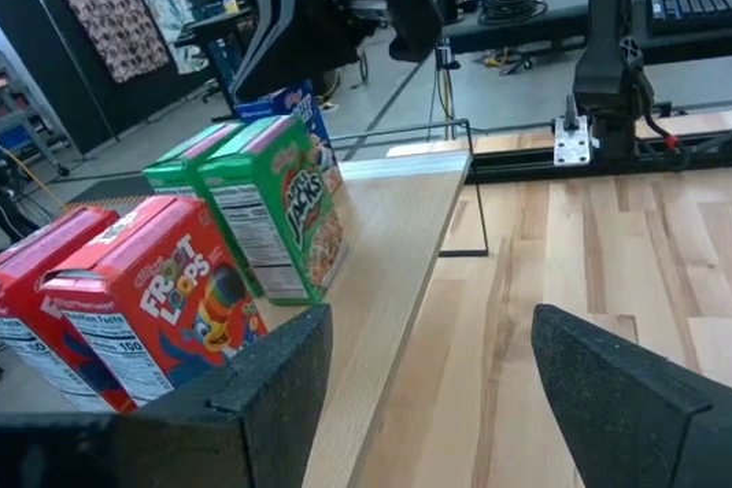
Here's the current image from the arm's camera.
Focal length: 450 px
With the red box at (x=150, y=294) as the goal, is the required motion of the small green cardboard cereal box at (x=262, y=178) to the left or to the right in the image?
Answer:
left
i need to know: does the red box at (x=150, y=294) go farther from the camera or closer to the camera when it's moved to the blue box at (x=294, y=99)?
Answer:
farther
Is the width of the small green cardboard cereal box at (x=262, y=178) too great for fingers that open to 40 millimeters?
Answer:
yep
